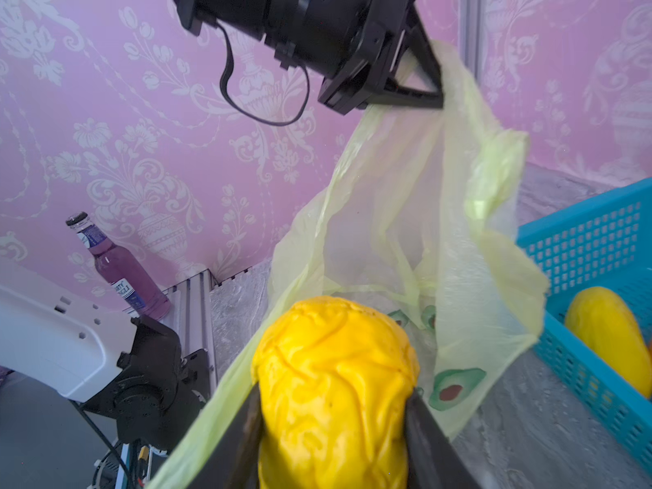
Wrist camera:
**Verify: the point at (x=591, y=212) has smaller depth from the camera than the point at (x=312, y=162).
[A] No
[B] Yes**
B

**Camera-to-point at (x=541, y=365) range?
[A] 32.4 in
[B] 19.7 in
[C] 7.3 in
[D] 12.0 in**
D

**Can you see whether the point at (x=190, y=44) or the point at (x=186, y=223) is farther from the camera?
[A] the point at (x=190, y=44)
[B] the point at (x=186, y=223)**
B

